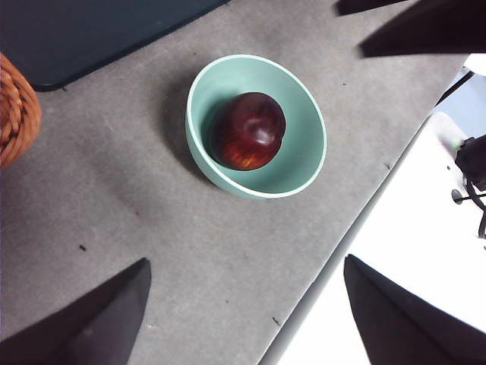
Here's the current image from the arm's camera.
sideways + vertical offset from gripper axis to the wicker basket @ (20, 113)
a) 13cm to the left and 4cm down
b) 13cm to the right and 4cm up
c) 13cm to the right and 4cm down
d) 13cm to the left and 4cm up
d
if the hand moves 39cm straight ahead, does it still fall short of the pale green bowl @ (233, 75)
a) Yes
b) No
b
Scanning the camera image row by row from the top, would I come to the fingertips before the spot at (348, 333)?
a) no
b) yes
b
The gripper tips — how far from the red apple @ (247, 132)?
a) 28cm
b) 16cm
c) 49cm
b
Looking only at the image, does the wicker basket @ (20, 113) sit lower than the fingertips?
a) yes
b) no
b
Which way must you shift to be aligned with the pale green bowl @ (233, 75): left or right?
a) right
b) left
b
